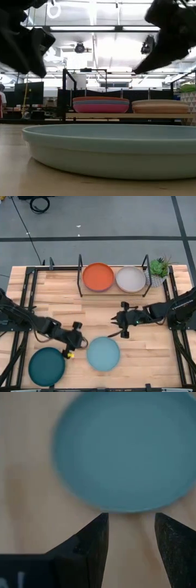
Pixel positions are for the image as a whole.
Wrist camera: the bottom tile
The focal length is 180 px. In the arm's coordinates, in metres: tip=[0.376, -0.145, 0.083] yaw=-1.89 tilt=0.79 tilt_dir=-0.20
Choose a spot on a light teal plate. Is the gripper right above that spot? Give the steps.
Light teal plate: pixel (131, 448)
Spot straight below the gripper: (138, 543)
Error right in the image ≈ -0.003 m
Error up in the image ≈ 0.116 m
Image right, in the arm's axes = (cos(yaw), sin(yaw)) = (cos(-1.89), sin(-1.89)) = (-0.314, -0.949)
Image up, in the arm's axes = (-sin(yaw), cos(yaw)) = (0.949, -0.314)
Move = error right * image right + error up * image up = -0.003 * (-0.314, -0.949) + 0.116 * (0.949, -0.314) = (0.111, -0.034) m
Goal = tip + move = (0.376, -0.145) + (0.111, -0.034) = (0.487, -0.179) m
Distance to move = sqrt(0.111^2 + (-0.034)^2) = 0.116 m
Lined up (within 0.02 m)? 0.116 >= 0.02, so no
